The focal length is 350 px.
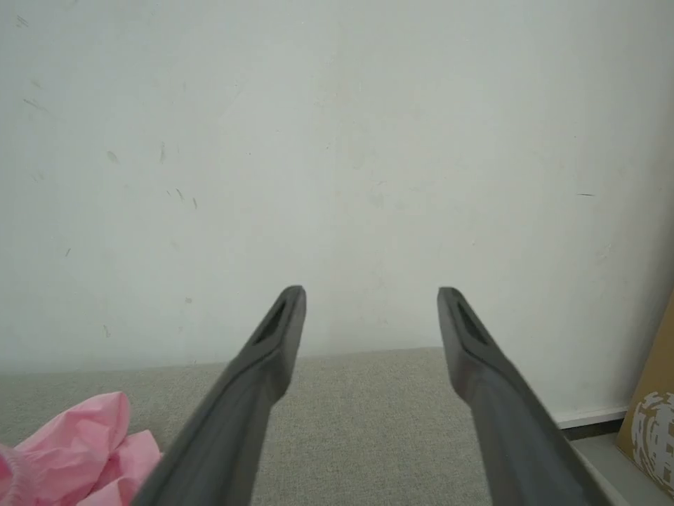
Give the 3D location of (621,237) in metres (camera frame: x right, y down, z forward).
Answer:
(0.536, -0.028, 0.588)

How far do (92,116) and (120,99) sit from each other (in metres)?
0.042

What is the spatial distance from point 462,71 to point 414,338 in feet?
1.460

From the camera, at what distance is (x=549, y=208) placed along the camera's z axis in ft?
1.825

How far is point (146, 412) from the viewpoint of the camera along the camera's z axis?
0.363 m

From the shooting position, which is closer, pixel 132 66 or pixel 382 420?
pixel 382 420

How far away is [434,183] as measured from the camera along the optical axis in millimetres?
525

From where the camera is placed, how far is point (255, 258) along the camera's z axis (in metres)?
0.537

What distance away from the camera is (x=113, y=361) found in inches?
22.53

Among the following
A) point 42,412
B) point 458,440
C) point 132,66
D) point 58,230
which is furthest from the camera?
point 58,230

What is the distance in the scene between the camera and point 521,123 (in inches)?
19.86

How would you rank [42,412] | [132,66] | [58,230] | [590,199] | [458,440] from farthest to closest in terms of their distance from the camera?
[590,199] → [58,230] → [132,66] → [42,412] → [458,440]

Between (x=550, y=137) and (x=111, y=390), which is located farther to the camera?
(x=550, y=137)

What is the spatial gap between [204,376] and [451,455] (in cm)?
29.5

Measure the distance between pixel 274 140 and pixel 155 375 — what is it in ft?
1.095

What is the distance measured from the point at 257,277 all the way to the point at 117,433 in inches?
11.29

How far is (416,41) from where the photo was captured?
0.456 m

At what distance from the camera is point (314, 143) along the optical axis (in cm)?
48.9

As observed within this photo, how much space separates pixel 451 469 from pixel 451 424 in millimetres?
59

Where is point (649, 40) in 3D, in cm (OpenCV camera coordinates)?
(49.5, -33.9, 47.4)

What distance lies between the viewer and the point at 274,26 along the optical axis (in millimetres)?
437

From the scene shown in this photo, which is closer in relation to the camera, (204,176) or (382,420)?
(382,420)

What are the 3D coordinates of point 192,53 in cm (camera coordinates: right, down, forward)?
(-18.0, -24.9, 44.0)
